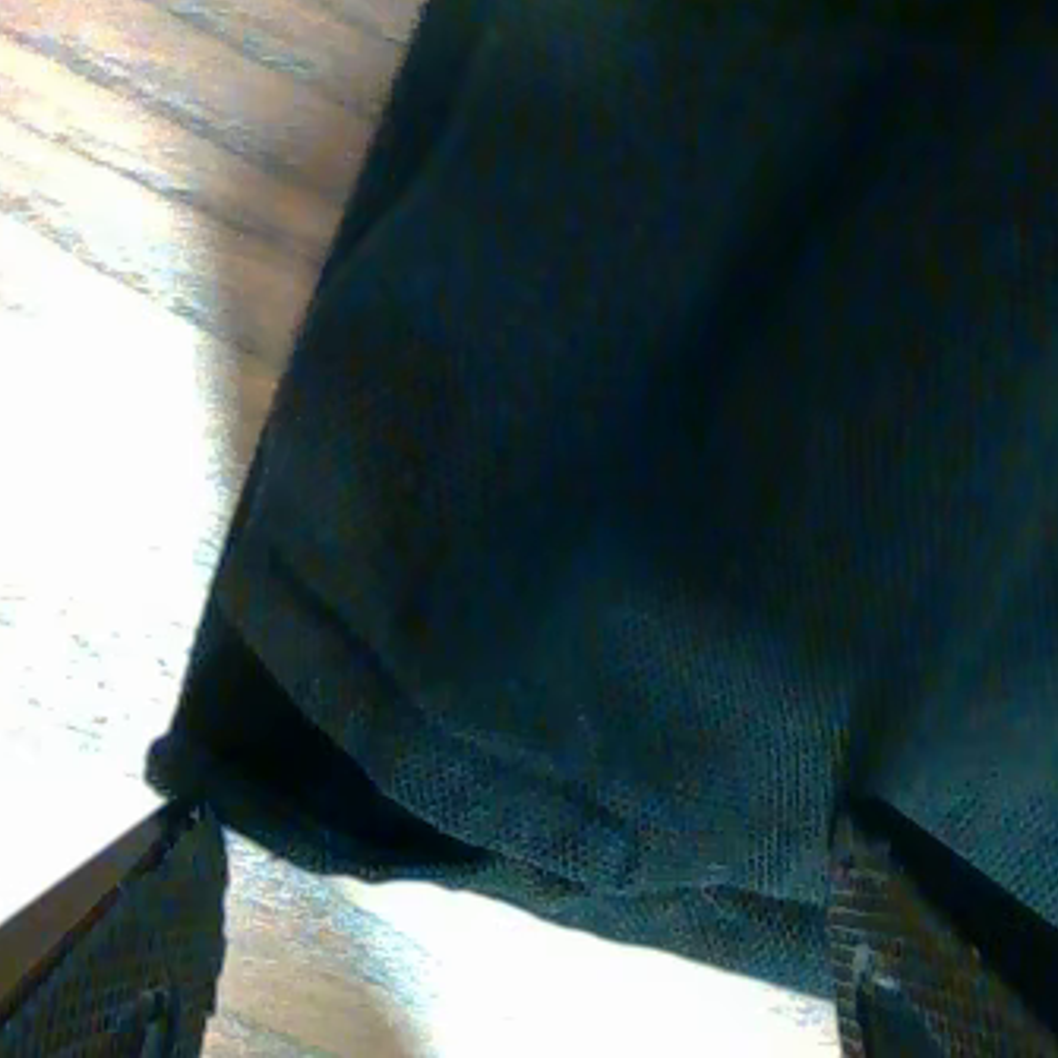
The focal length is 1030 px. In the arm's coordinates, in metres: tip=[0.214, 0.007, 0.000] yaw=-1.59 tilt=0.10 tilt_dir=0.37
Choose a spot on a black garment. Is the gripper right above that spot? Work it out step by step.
Black garment: at (885, 446)
Spot straight below the gripper: (497, 803)
Gap right in the image ≈ 0.034 m
Gap up in the image ≈ 0.037 m
Image right, in the arm's axes = (cos(yaw), sin(yaw)) = (cos(-1.59), sin(-1.59)) = (-0.019, -1.000)
Image up, in the arm's axes = (-sin(yaw), cos(yaw)) = (1.000, -0.019)
Move = gap right · image right + gap up · image up = 0.034 · (-0.019, -1.000) + 0.037 · (1.000, -0.019) = (0.036, -0.035) m
Goal = tip + move = (0.214, 0.007) + (0.036, -0.035) = (0.250, -0.028) m
Distance to move = √(0.036² + (-0.035)²) = 0.050 m
Lined up (within 0.02 m)? 0.050 ≥ 0.02, so no
